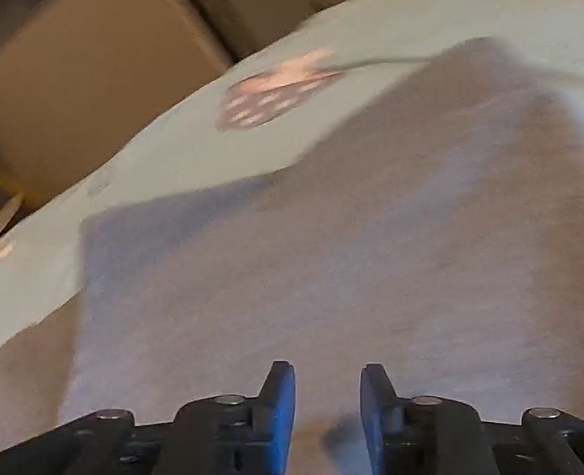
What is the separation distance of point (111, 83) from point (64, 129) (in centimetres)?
28.4

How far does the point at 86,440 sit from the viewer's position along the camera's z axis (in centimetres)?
8.2

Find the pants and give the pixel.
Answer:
[423,230]

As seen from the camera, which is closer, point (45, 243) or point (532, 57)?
point (532, 57)

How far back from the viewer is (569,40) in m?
0.315

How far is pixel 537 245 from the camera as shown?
204 millimetres

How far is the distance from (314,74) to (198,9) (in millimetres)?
1259

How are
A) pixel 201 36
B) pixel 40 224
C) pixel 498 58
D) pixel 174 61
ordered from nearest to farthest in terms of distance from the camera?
pixel 498 58, pixel 40 224, pixel 201 36, pixel 174 61

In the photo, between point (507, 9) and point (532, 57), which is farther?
point (507, 9)

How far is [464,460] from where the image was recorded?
7.4 cm

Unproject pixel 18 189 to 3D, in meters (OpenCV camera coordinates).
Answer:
(-1.135, -0.204, 2.036)

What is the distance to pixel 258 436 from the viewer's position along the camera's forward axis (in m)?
0.093

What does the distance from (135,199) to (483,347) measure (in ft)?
1.341

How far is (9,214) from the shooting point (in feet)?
6.366

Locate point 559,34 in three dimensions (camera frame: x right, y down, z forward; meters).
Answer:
(0.184, -0.144, 0.326)

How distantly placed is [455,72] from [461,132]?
0.178 ft

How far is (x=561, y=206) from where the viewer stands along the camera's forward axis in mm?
210

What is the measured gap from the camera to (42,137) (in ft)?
6.614
